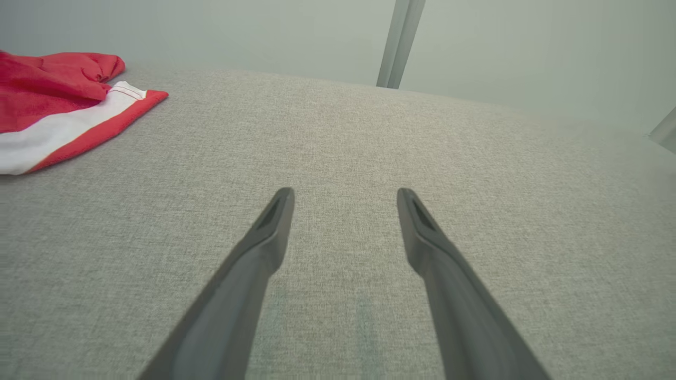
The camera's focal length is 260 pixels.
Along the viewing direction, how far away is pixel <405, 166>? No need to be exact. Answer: 23 cm
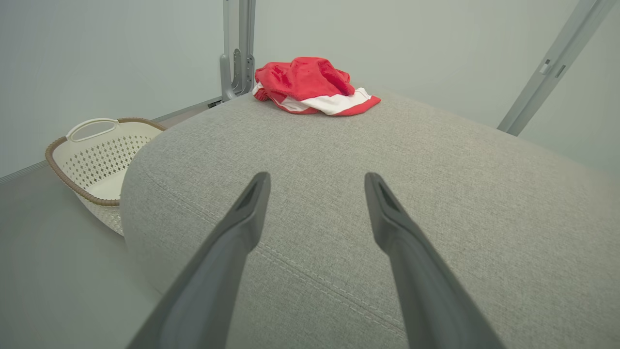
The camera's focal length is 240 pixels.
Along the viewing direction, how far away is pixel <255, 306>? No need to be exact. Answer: 22 cm
